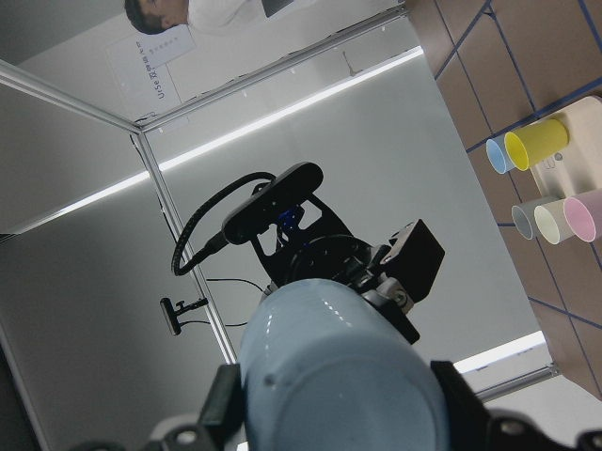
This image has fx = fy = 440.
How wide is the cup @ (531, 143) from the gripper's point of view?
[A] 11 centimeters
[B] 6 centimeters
[B]
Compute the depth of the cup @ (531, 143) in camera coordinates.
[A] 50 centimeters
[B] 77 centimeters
[B]
